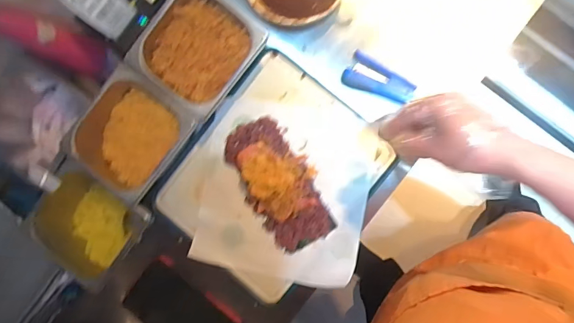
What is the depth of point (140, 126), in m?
0.627
